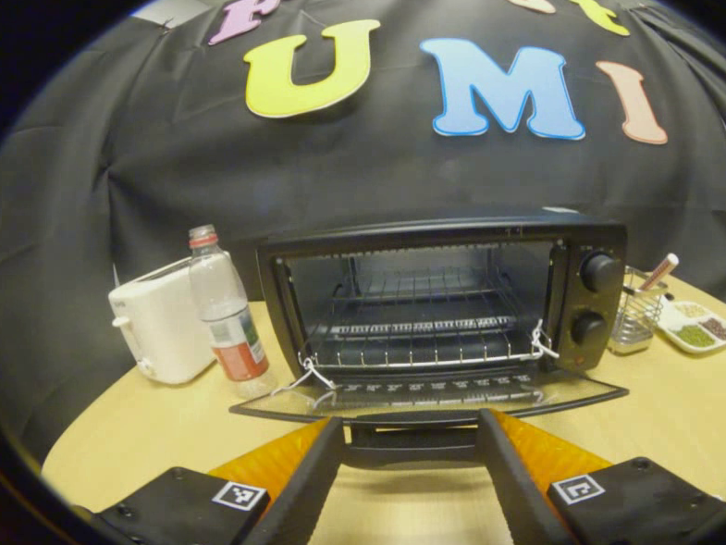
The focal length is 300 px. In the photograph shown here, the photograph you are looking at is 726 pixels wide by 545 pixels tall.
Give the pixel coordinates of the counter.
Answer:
(697, 412)

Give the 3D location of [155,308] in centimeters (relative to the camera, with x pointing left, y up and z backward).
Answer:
(29.3, -5.0, -33.8)

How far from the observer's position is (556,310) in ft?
0.785

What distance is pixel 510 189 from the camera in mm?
534

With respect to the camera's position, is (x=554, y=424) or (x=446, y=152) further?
(x=446, y=152)

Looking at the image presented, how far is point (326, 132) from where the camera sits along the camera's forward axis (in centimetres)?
56.0

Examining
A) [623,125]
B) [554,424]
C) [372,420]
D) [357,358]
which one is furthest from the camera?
[623,125]

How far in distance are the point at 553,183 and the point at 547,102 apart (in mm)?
228

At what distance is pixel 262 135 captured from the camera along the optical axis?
22.61 inches

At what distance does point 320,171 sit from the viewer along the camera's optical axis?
23.00 inches

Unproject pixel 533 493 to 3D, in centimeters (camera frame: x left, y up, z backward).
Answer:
(-5.0, -7.8, -5.5)

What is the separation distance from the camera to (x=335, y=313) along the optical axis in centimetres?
42.3

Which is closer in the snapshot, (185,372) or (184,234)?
(185,372)

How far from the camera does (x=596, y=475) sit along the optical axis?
4.8 cm

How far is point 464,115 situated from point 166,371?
0.758 metres

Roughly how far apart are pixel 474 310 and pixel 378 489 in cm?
30.0

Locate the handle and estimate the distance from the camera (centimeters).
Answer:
(411,434), 14.6 centimeters

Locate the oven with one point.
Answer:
(438, 305)

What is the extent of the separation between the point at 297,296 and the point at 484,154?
48.7 cm

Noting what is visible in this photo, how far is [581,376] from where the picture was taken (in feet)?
0.842
